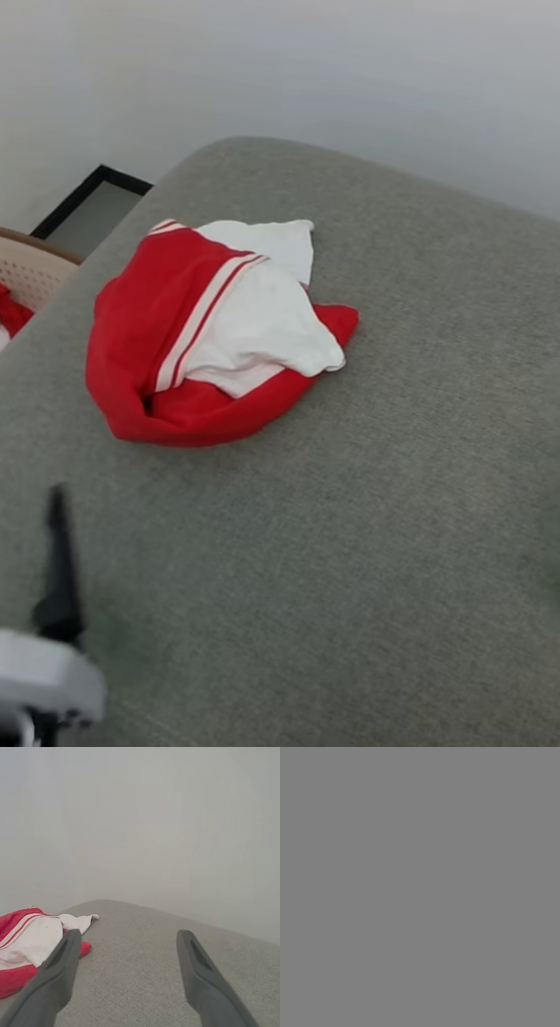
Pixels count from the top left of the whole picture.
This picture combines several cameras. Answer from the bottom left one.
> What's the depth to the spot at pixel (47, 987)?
It's 0.070 metres away.
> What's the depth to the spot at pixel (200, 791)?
It's 0.432 metres away.
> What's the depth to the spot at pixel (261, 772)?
It's 0.362 metres away.
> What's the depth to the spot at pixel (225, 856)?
It's 0.440 metres away.
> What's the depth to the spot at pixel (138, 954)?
It's 0.339 metres away.
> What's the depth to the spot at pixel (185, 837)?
It's 0.484 metres away.
